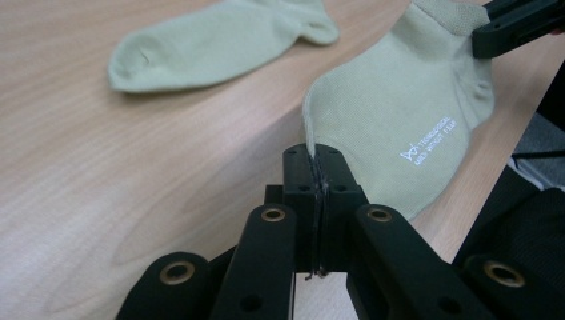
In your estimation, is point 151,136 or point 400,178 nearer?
point 400,178

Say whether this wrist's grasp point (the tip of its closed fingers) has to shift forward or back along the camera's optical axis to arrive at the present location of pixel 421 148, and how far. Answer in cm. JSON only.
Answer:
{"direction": "forward", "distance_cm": 2.9}

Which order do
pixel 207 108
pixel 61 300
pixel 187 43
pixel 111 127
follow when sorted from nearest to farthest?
pixel 61 300 < pixel 111 127 < pixel 207 108 < pixel 187 43

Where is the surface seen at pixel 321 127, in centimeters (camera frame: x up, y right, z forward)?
(1.5, 1.8, 13.3)

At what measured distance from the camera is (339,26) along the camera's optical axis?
266 mm

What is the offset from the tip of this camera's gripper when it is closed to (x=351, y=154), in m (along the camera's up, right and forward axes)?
(0.010, 0.021, 0.016)

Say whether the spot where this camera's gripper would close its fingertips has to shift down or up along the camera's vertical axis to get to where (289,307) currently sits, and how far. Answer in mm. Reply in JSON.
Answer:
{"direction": "down", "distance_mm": 18}

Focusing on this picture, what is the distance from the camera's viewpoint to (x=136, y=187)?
0.502ft

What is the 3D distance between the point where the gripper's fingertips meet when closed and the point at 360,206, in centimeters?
3.5

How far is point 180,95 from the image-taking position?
189mm

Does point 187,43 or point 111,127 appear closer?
point 111,127

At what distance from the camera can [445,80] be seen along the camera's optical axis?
0.168 meters

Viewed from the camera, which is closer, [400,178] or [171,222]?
[400,178]

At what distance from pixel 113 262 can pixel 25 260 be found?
36mm

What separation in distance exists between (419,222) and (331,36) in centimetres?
16.8

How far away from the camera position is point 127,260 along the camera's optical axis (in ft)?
0.443

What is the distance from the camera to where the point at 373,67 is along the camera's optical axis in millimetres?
165

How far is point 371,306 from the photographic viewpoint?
6.6 cm

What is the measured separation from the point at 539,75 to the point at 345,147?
300mm

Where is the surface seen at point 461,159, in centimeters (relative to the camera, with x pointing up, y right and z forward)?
(0.1, 8.9, 14.2)

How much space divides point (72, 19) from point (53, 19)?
0.036 ft

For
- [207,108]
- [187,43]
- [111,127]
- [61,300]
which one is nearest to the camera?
[61,300]

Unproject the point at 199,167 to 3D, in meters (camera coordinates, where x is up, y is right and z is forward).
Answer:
(-0.004, -0.048, 0.166)

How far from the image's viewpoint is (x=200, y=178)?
0.536ft

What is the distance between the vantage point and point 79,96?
17.3cm

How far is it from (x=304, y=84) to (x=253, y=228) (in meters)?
0.167
